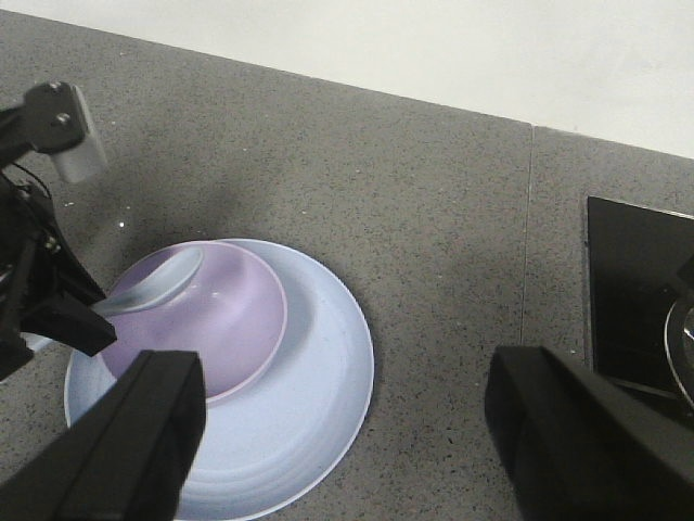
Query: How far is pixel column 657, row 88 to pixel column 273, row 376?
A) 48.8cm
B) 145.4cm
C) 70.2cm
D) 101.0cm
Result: A) 48.8cm
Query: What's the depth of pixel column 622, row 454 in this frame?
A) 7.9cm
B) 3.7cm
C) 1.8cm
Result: A) 7.9cm
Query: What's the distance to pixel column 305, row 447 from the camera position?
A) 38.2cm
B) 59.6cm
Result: A) 38.2cm
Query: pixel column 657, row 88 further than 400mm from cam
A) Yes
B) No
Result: A) Yes
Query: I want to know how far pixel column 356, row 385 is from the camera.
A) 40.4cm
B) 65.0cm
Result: A) 40.4cm
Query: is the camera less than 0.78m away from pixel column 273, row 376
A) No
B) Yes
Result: B) Yes
